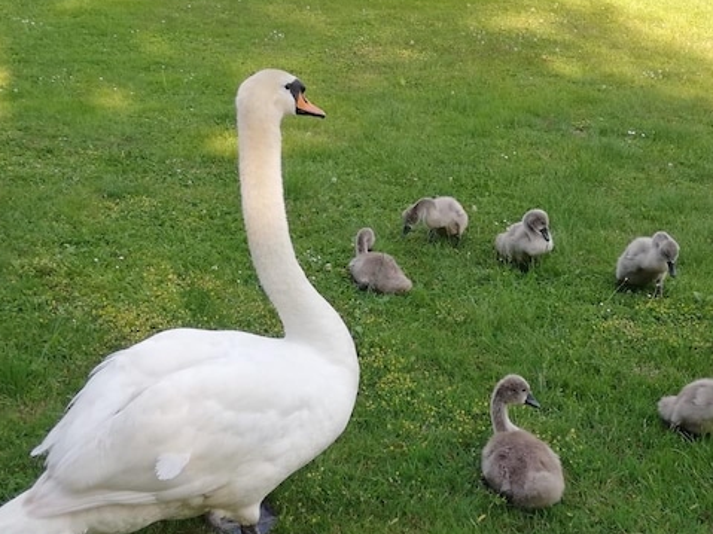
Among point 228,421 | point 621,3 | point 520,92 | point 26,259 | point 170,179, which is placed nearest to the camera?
point 228,421

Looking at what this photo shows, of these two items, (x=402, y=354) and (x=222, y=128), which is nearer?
(x=402, y=354)

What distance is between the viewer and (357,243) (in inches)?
267

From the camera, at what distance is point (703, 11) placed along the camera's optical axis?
14.9m

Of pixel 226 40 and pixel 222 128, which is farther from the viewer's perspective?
pixel 226 40

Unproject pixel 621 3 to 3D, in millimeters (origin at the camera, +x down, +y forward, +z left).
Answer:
(-4292, 15371, -4305)

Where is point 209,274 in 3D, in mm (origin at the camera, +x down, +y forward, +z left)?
(52, 6661, 994)

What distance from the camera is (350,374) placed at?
13.3 ft

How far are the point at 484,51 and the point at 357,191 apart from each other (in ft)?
17.2

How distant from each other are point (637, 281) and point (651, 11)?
10.0m

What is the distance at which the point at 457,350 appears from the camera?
565cm

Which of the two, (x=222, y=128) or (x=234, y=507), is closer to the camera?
(x=234, y=507)

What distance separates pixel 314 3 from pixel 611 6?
471 cm

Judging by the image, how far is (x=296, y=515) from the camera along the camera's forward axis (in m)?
4.35

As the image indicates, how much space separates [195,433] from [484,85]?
8.30m

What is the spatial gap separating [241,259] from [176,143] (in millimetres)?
2657

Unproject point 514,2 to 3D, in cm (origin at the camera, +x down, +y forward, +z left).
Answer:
(-427, 1539, -254)

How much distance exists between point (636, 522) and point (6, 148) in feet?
22.7

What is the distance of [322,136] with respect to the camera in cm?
946

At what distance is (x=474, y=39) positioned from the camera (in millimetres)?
13139

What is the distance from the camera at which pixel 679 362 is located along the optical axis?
5486 millimetres

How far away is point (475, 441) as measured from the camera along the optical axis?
15.8 feet

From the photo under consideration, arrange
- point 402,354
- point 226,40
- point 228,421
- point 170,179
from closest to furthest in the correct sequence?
1. point 228,421
2. point 402,354
3. point 170,179
4. point 226,40
